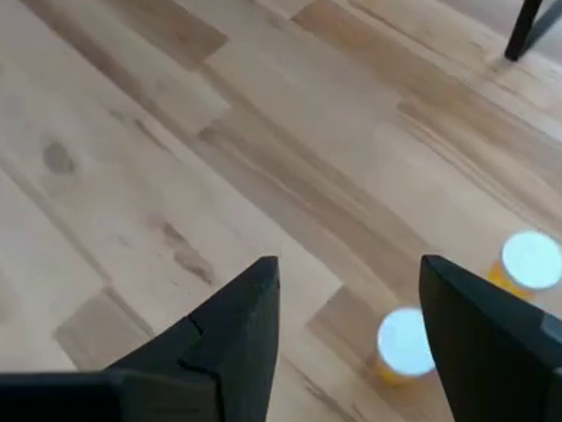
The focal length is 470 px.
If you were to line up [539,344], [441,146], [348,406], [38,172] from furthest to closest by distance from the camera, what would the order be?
[38,172]
[441,146]
[348,406]
[539,344]

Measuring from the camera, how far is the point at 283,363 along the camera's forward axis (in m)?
0.250

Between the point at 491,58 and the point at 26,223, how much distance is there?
0.338 metres

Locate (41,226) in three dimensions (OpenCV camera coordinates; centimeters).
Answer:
(-15.0, 0.9, 30.3)

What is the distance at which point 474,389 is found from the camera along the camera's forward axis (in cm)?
7.7

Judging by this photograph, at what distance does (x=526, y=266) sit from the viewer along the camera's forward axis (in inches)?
7.60

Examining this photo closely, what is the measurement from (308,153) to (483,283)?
22.7 cm

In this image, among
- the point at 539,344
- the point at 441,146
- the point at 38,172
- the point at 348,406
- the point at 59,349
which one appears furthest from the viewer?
the point at 38,172

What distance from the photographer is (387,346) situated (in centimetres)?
18.6

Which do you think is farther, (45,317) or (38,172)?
(38,172)

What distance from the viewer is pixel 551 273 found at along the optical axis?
19.1 cm

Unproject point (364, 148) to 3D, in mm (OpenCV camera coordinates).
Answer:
(56, -42, 304)

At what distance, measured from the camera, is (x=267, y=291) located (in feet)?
0.286

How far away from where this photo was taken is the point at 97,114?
0.340m

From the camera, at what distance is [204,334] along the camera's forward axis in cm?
6.9

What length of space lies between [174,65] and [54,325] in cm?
19.8

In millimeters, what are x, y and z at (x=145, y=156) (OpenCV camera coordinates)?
(-90, -37, 319)

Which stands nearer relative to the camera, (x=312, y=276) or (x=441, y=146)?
(x=312, y=276)

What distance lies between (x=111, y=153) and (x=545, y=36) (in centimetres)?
32.6

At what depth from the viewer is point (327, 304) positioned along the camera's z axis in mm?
261

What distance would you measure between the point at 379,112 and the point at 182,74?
0.487 feet

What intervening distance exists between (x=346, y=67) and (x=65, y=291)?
0.237 m
